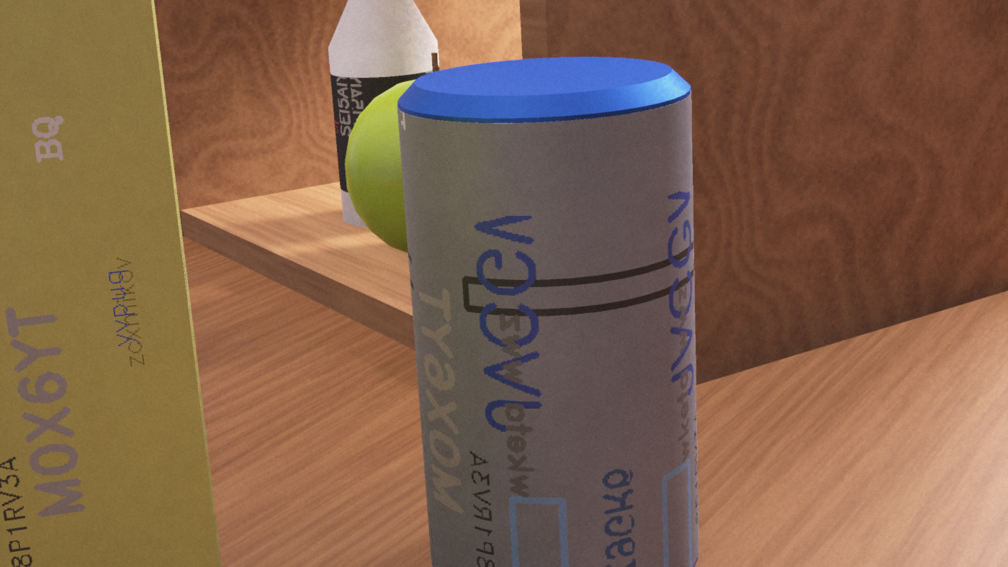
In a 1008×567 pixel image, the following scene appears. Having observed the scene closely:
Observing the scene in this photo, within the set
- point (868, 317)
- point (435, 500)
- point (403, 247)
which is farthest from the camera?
point (403, 247)

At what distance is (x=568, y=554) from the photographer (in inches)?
12.53

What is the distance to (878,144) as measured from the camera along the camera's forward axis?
49.5 centimetres

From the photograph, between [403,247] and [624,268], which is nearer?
[624,268]

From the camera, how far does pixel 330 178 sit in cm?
74.7

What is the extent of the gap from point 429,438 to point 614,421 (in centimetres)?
4.7

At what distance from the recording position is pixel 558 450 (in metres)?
0.31

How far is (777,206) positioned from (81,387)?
279 millimetres

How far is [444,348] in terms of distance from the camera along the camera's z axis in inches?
12.46

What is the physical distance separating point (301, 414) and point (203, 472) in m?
0.20

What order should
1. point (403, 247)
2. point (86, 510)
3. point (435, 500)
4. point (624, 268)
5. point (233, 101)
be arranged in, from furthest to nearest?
point (233, 101) > point (403, 247) > point (435, 500) > point (624, 268) > point (86, 510)

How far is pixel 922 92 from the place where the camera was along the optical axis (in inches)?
19.75

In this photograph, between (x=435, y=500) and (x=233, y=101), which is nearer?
(x=435, y=500)

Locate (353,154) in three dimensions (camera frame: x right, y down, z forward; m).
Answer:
(-0.060, -0.052, 0.570)

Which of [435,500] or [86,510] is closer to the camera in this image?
[86,510]

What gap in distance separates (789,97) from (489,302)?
0.20 m

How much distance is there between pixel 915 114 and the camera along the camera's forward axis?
0.50 metres

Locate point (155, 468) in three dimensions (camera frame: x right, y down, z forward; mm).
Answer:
(-64, 34, 262)

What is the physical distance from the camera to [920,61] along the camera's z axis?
1.633ft

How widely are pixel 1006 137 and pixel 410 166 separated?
0.993 ft

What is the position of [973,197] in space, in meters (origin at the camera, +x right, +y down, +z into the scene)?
(0.174, -0.032, 0.529)

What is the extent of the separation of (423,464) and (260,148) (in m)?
0.34

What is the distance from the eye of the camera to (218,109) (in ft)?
2.31
